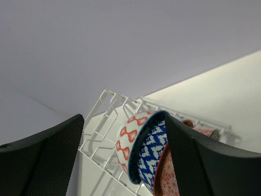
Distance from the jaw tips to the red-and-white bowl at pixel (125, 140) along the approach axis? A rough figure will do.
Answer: 1 centimetre along the approach axis.
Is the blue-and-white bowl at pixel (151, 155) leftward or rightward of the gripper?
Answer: Right for the blue-and-white bowl at pixel (151, 155).
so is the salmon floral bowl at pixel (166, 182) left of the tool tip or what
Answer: no
